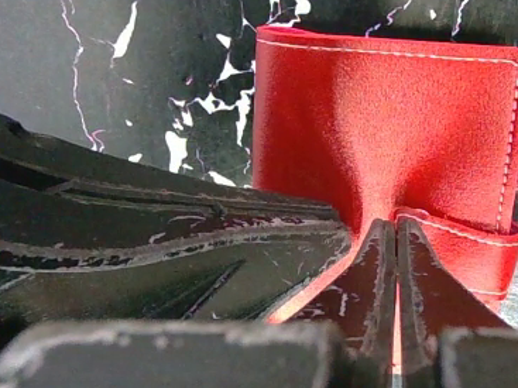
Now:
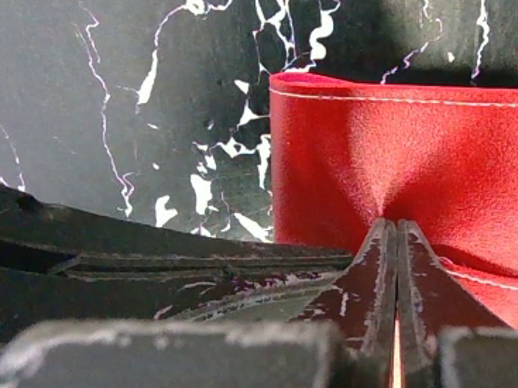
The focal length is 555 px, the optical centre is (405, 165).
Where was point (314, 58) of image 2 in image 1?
[298, 13]
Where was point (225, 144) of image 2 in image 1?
[203, 100]
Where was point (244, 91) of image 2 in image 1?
[226, 45]
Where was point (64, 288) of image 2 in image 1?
[59, 206]
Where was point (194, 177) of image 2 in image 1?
[169, 134]
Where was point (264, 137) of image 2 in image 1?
[244, 93]
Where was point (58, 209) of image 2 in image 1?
[45, 139]
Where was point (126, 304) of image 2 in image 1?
[120, 226]
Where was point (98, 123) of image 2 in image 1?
[68, 77]
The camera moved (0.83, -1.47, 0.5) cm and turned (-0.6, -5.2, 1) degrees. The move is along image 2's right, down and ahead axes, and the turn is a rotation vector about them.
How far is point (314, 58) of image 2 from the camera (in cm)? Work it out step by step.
Same point in image 1: (298, 13)
Lens distortion: small
Without the rotation = (298, 13) rotated by (0.6, 5.2, -1) degrees = (347, 10)
Shift in y = 10 − 58 = -48 px
Pixels from centre = 10 − 165 = -155 px
Depth = (focal length × move down − pixels from centre × move ahead) / shift = (555 × (-1.47) − (-155) × 0.5) / (-48) = (-815.85 − (-77.5)) / (-48) = -738.35 / (-48) = 15.4 cm
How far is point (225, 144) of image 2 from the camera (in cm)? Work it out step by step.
Same point in image 1: (203, 100)
Lens distortion: small
Without the rotation = (203, 100) rotated by (0.6, 5.2, -1) degrees = (257, 99)
Shift in y = 99 − 144 = -45 px
Pixels from centre = 99 − 165 = -66 px
Depth = (focal length × move down − pixels from centre × move ahead) / shift = (555 × (-1.47) − (-66) × 0.5) / (-45) = (-815.85 − (-33)) / (-45) = -782.85 / (-45) = 17.4 cm
